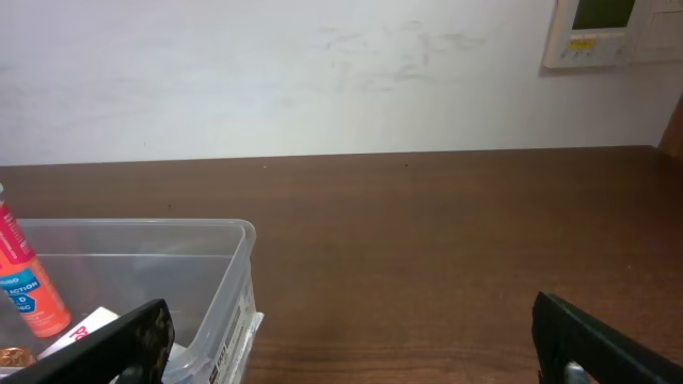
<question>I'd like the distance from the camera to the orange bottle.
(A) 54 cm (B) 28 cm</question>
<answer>(B)</answer>
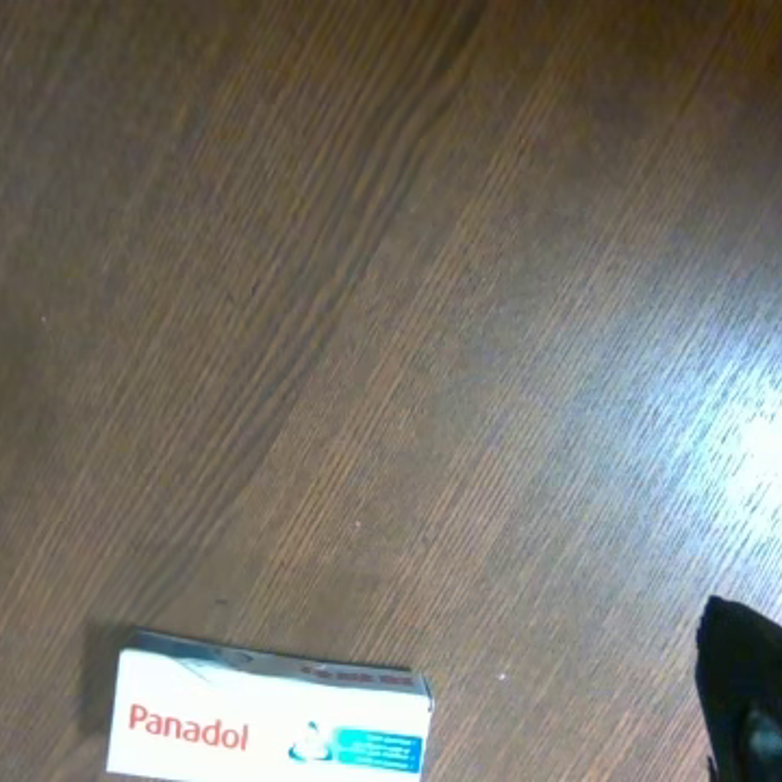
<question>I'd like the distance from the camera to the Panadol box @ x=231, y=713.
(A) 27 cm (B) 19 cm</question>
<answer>(A)</answer>
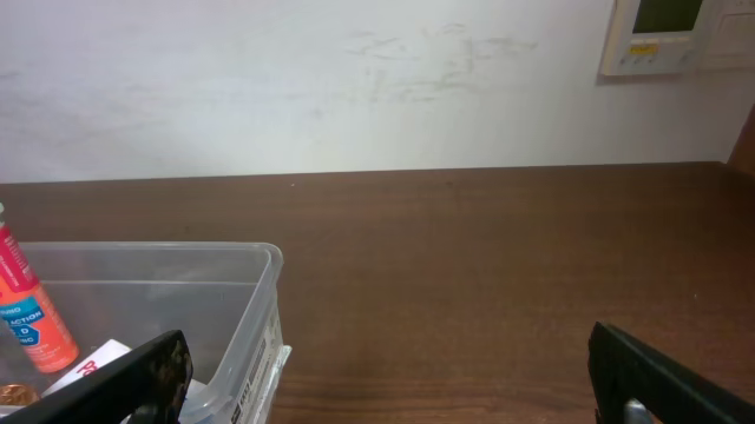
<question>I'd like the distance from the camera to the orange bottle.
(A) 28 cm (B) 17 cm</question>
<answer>(A)</answer>
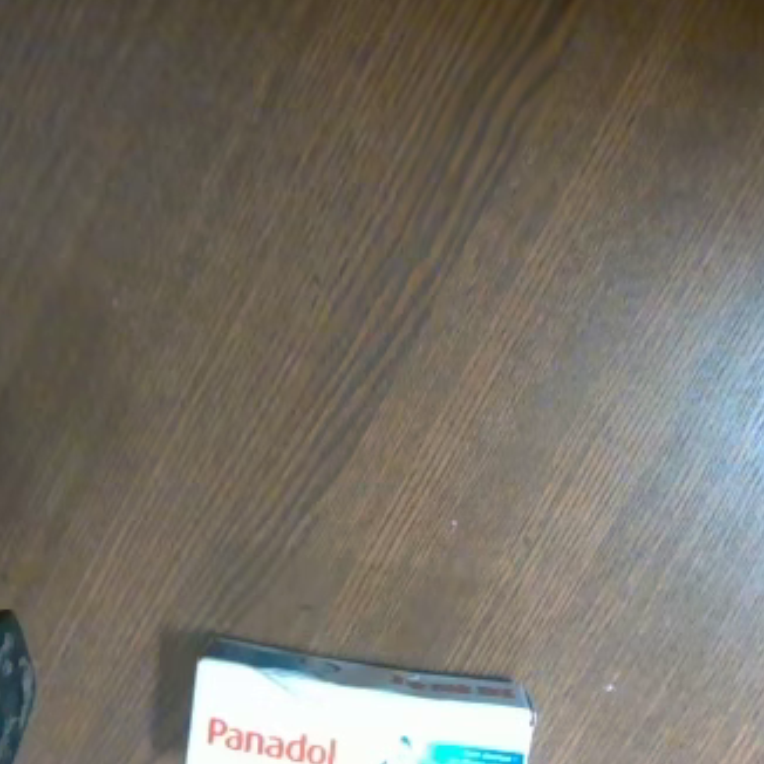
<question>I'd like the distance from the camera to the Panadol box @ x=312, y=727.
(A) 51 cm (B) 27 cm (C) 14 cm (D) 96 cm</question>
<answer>(B)</answer>
